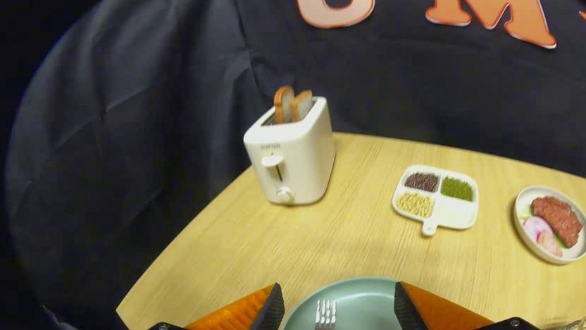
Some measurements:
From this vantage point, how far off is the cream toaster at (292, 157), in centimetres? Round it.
The camera is 39 centimetres from the cream toaster at (292, 157).

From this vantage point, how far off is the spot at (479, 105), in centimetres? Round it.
The camera is 45 centimetres from the spot at (479, 105).

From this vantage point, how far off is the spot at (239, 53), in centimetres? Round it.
The camera is 77 centimetres from the spot at (239, 53).

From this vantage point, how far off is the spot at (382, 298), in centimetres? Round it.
The camera is 23 centimetres from the spot at (382, 298).

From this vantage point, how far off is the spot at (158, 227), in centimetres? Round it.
The camera is 77 centimetres from the spot at (158, 227).

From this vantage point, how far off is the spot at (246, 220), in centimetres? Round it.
The camera is 46 centimetres from the spot at (246, 220).

